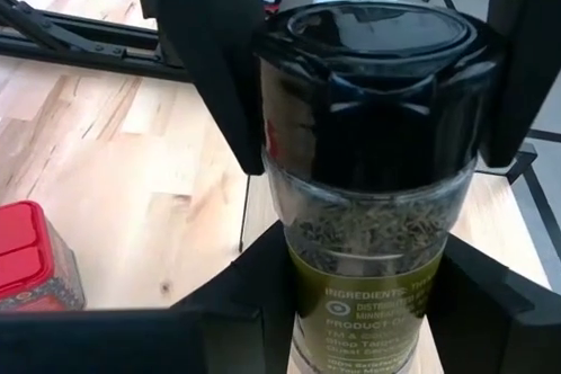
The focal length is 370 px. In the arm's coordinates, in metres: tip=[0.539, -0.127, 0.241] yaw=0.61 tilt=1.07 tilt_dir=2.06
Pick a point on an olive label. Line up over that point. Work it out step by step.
Olive label: at (312, 306)
Spot straight below the gripper: (361, 236)
Offset right in the picture ≈ -0.016 m
Offset up in the picture ≈ -0.024 m
Picture right, in the arm's axes = (cos(yaw), sin(yaw)) = (cos(0.61), sin(0.61)) = (0.820, 0.573)
Picture up, in the arm's axes = (-sin(yaw), cos(yaw)) = (-0.573, 0.820)
Move = offset right × picture right + offset up × picture up = -0.016 × (0.820, 0.573) + (-0.024) × (-0.573, 0.820) = (0.001, -0.029) m
New position = tip + move = (0.539, -0.127) + (0.001, -0.029) = (0.540, -0.156) m
Length of the move = √(0.001² + (-0.029)²) = 0.029 m
Already lined up (within 0.02 m)? 0.029 ≥ 0.02, so no
